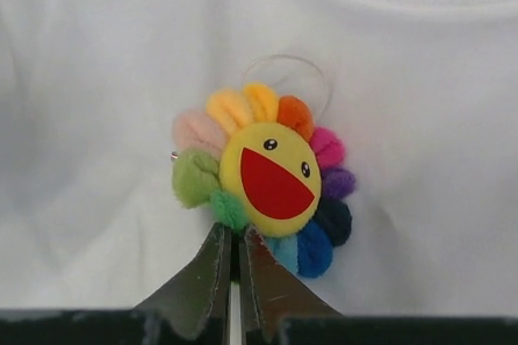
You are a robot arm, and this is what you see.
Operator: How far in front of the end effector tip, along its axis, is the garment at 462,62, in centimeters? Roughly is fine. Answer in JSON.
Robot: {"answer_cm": 6}
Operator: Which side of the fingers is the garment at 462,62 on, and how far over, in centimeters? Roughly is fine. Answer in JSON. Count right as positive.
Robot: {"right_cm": 9}
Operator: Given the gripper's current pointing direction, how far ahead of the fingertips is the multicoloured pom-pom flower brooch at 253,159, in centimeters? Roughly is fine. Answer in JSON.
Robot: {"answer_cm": 2}
